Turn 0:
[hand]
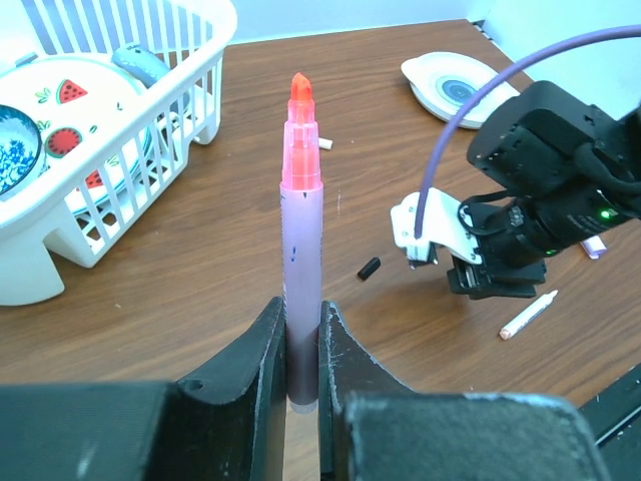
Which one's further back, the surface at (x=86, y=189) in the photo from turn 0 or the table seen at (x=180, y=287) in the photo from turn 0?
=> the table seen at (x=180, y=287) in the photo from turn 0
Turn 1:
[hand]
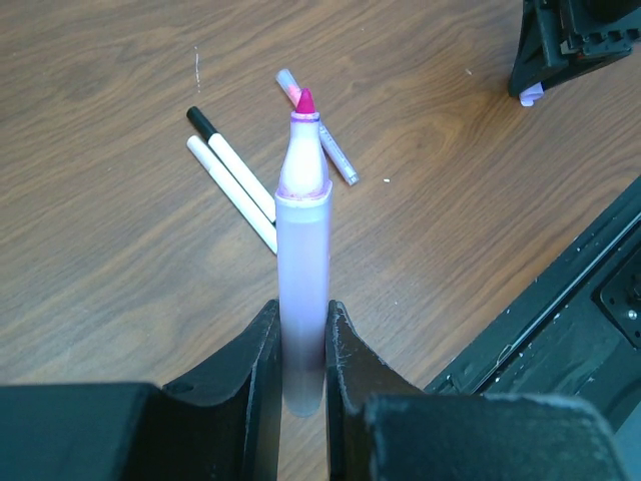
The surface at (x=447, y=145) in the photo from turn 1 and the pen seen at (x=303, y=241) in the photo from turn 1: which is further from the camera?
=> the surface at (x=447, y=145) in the photo from turn 1
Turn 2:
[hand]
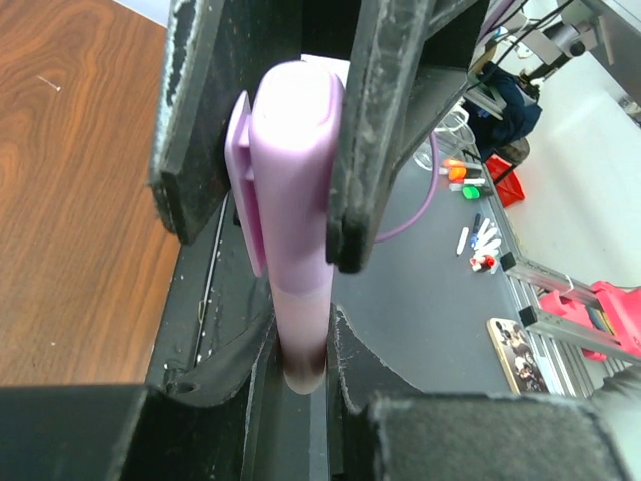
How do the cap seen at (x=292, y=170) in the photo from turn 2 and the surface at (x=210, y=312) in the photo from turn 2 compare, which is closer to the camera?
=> the cap seen at (x=292, y=170) in the photo from turn 2
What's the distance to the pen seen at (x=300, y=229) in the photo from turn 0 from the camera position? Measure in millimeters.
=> 101 mm
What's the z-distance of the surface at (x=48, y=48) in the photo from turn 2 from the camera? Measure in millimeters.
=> 444 mm
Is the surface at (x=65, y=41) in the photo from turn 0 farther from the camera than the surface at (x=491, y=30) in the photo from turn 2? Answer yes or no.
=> no
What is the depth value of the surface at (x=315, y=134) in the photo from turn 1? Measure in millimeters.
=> 95 mm
